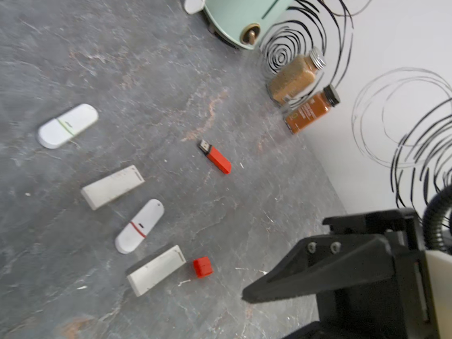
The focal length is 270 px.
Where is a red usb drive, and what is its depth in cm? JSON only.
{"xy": [215, 157], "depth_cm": 35.1}
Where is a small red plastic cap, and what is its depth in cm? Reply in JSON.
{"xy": [202, 266], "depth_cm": 26.7}
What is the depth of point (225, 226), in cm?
32.5
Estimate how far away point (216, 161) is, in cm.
35.1
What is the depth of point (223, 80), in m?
0.464
